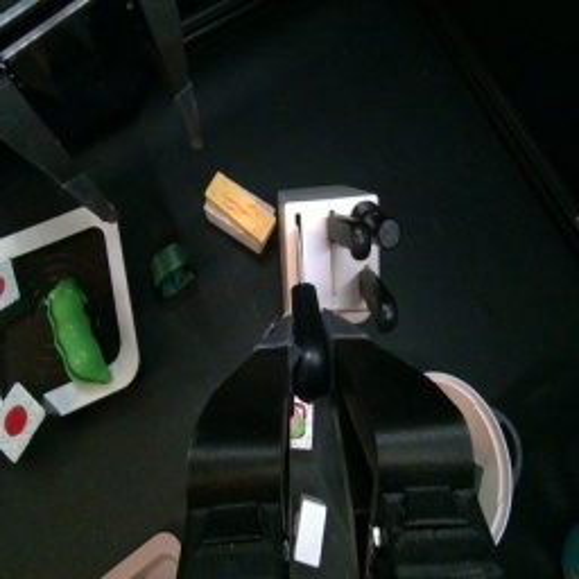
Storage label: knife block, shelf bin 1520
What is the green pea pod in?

The white-rimmed tray

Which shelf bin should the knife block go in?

The knife block should go in shelf bin 1520.

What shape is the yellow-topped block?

A rectangular block

the wooden block @ (243, 211) further than 0.66 m from cam
Yes or no?

No.

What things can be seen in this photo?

There is a knife block with black-handled knives, a yellow-topped block, a green pea pod, a white-rimmed tray, a small dark green piece, white pieces with red dots, and pinkish containers.

